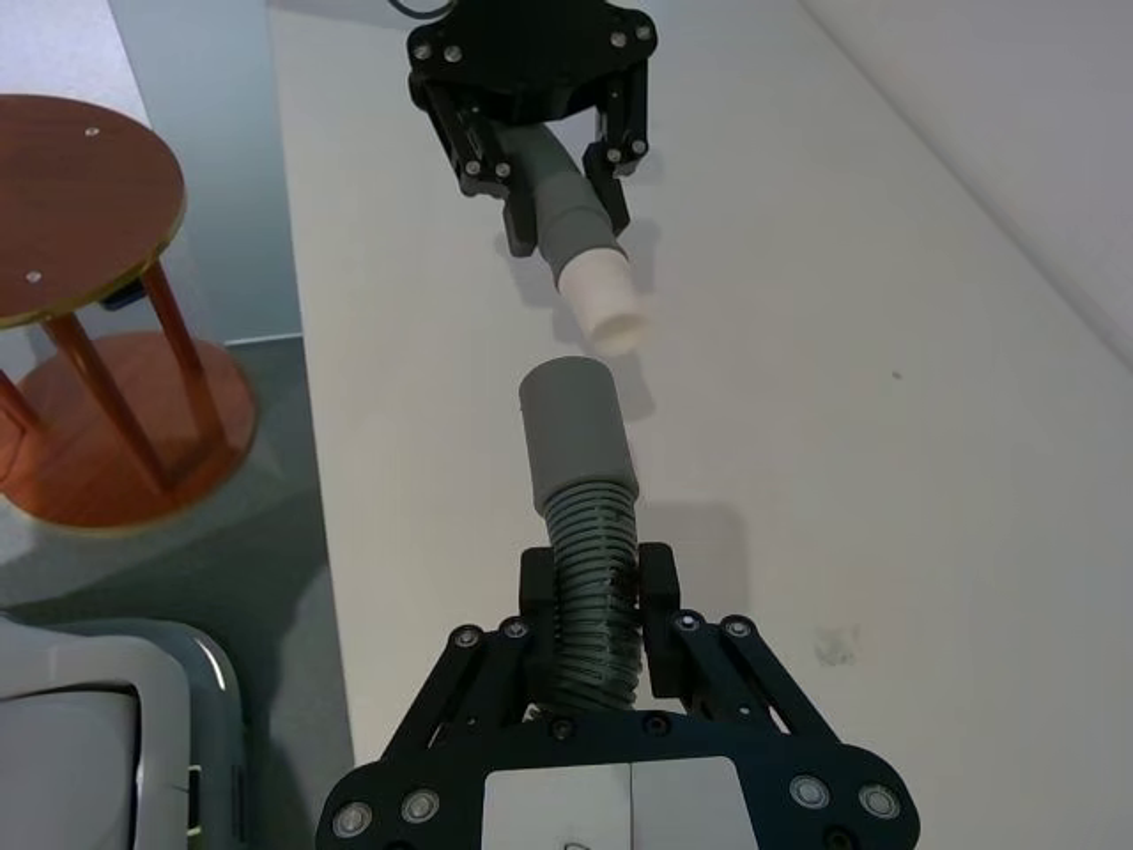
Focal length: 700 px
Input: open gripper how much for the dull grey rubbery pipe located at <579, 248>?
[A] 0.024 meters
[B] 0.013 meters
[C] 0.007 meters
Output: [A]
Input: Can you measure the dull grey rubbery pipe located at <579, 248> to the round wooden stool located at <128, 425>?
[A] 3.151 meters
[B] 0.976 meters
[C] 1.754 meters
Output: [B]
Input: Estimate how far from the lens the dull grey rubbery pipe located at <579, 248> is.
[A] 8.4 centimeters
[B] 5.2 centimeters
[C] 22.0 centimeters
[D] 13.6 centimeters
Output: [C]
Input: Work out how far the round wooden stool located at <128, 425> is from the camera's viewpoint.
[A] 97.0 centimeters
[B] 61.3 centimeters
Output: [A]
